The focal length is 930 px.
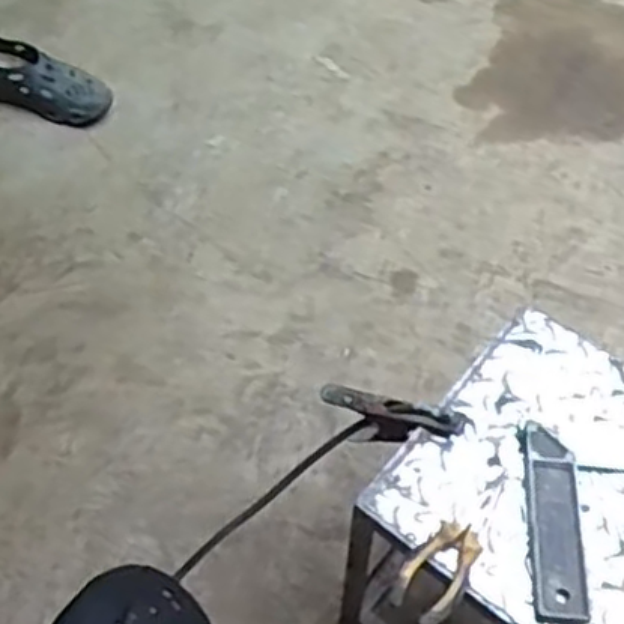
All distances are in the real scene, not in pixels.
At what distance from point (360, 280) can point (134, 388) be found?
0.373 meters

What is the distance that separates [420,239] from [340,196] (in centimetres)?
14.8

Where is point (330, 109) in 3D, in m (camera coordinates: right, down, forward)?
(0.031, -0.353, 1.598)

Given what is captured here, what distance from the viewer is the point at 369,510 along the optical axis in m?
0.855

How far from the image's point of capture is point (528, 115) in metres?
1.605

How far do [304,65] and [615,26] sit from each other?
59.6cm

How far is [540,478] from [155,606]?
1.345 feet

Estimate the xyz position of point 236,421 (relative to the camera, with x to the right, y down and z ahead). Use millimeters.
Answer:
(-100, 145, 1234)

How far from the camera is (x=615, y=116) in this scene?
5.257 ft

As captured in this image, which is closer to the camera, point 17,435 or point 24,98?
point 17,435

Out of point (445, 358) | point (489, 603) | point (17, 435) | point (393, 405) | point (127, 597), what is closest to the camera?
point (127, 597)

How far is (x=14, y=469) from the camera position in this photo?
3.825ft

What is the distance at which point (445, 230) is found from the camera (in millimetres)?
1448

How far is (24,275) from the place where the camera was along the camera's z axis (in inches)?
52.00

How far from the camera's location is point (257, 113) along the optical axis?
5.172 ft

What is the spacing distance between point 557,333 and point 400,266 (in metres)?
0.461

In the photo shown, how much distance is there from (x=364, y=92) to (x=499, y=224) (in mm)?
362

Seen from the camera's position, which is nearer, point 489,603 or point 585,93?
point 489,603

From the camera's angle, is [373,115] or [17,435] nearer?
[17,435]

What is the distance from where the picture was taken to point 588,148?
1.554 m

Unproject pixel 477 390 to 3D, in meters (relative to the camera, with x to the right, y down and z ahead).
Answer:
(0.163, 0.077, 0.930)

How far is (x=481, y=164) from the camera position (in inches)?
60.58

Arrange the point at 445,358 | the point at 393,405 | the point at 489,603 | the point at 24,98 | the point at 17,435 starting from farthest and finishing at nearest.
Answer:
the point at 24,98 → the point at 445,358 → the point at 17,435 → the point at 393,405 → the point at 489,603
